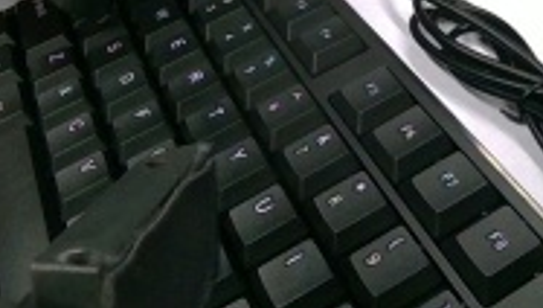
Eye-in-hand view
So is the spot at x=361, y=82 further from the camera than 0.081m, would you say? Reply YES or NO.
YES

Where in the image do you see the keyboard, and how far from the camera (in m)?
x=265, y=164, 0.164m

